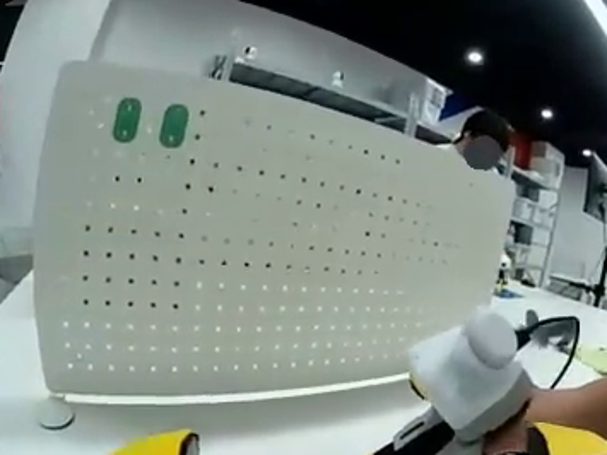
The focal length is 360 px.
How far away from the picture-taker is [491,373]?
0.185 metres

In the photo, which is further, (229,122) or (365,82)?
(365,82)

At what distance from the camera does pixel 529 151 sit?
14.451ft

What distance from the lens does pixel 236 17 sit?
104.02 inches

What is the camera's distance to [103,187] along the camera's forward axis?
326 mm

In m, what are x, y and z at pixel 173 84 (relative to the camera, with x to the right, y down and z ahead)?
(-0.138, -0.149, 0.338)

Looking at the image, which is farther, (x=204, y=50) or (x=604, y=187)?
(x=204, y=50)

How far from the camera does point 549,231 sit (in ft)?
13.379

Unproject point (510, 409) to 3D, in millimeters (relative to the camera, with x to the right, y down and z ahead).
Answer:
(132, 117, 184)

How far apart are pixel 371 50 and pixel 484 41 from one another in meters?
1.121

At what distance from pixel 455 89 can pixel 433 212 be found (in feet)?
13.401

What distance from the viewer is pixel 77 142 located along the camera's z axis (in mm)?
306

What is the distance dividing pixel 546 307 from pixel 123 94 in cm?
162.8

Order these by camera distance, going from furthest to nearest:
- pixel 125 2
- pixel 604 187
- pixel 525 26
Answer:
pixel 525 26
pixel 125 2
pixel 604 187

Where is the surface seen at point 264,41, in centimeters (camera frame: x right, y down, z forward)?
(-37.8, -157.3, 277.8)

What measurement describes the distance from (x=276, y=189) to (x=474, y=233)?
35.3cm

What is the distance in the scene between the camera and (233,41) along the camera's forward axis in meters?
2.072

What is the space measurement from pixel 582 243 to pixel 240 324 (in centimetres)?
562.7

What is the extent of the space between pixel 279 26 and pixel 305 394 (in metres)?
3.084

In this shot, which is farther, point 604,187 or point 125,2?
point 125,2

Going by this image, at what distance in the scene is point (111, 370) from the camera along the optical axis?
350 mm

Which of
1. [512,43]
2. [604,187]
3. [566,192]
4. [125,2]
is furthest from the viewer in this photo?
[566,192]

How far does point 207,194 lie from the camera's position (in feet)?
1.225
